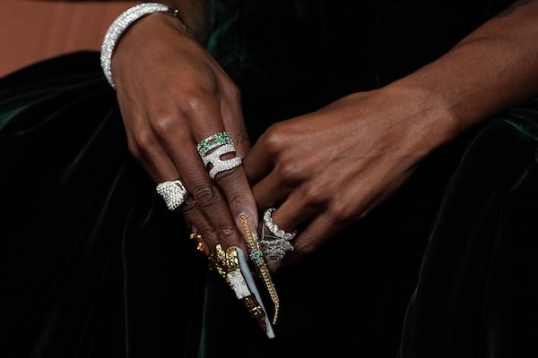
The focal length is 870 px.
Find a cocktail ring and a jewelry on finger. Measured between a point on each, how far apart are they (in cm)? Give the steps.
Cocktail ring: pixel (274, 239), depth ≈ 55.6 cm
Jewelry on finger: pixel (260, 264), depth ≈ 55.1 cm
Offset across the image ≈ 1.8 cm
Depth offset = 55.6 − 55.1 = 0.5 cm
Straight-line distance = √(offset across the image² + depth offset²) = √(1.8² + 0.5²) = 1.9 cm
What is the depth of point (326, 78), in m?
0.66
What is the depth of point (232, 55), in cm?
71.1
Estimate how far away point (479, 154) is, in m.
0.55
